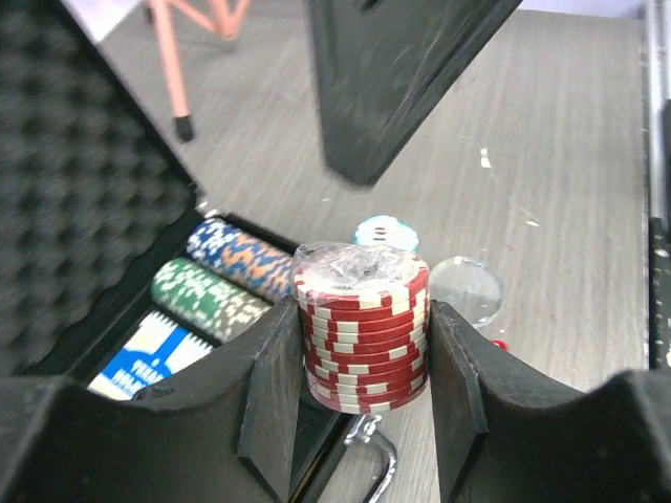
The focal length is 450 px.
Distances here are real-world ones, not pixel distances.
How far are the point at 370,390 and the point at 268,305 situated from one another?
9.06 inches

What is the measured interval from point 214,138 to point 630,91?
1.534 feet

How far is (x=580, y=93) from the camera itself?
19.04 inches

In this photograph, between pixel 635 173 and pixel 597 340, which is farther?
pixel 635 173

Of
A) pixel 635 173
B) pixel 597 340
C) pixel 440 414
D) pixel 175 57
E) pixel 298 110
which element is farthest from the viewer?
pixel 298 110

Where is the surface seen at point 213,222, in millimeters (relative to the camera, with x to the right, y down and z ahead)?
(-102, -24, 390)

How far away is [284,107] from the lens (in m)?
0.532

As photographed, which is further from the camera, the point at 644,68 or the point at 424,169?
the point at 644,68

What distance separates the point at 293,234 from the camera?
0.429 meters

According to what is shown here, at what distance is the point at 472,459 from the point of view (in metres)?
0.079

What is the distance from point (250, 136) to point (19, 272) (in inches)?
10.50

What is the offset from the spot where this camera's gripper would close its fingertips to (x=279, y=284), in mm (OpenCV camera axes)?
(-51, 6, 199)

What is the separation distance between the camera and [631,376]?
0.035 meters

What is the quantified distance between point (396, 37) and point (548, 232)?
35.2 cm

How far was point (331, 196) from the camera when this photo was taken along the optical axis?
1.470 ft

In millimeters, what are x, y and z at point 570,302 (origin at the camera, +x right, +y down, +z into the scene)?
(191, 41, 352)

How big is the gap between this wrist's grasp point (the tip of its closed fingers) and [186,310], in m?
0.240

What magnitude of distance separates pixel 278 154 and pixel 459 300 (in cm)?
25.2

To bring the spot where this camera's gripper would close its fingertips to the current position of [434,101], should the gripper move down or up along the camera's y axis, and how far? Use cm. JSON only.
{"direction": "up", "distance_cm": 5.1}

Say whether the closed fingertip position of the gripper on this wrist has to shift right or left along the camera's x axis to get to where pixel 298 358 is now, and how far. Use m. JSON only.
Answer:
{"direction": "left", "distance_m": 0.019}

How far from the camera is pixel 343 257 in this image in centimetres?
13.5

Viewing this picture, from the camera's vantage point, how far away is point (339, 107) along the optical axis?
9.5 cm

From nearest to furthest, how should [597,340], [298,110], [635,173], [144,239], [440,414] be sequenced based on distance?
[440,414]
[597,340]
[144,239]
[635,173]
[298,110]

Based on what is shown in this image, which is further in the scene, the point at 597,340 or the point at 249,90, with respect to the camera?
the point at 249,90

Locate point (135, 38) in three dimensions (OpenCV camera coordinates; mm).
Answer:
(-282, -303, 662)

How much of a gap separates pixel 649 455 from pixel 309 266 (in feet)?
0.346

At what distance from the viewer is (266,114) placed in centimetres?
53.0
